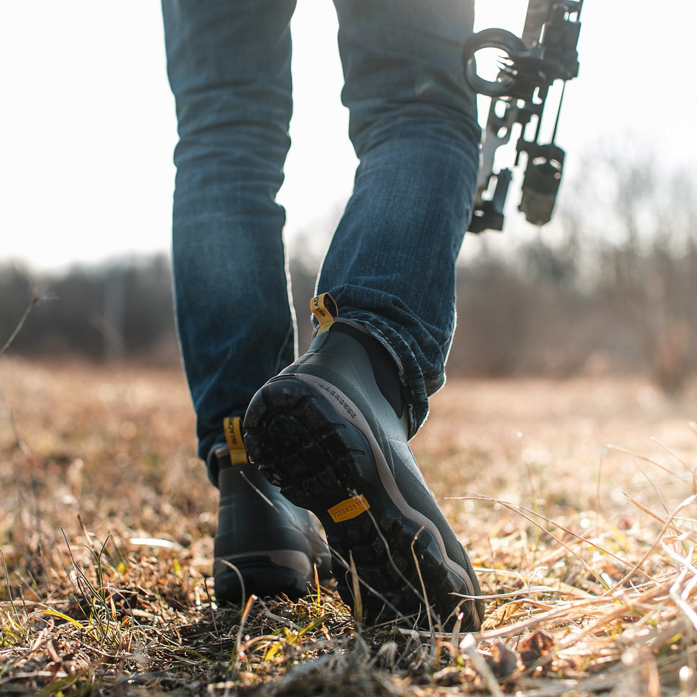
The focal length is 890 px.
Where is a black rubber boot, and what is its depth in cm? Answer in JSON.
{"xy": [361, 481], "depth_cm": 70.5}
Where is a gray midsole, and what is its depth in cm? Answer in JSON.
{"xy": [385, 471], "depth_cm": 71.5}
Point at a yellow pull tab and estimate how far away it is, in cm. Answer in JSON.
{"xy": [234, 439], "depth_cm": 87.6}
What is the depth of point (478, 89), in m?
0.853
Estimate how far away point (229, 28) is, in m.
0.899
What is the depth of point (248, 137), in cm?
93.0
